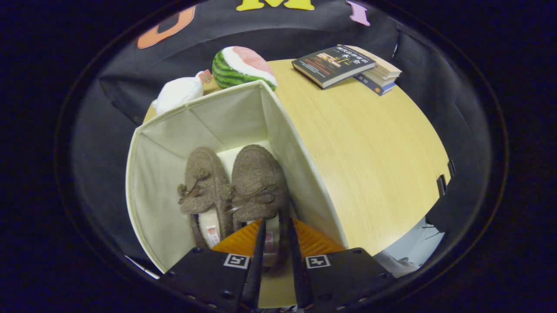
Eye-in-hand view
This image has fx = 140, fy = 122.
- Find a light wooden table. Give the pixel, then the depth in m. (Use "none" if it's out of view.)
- (x=361, y=165), 0.27 meters
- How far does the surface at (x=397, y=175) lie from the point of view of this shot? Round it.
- 0.26 meters.
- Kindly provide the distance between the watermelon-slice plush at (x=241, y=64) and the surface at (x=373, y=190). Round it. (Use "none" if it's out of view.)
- 0.43 meters.
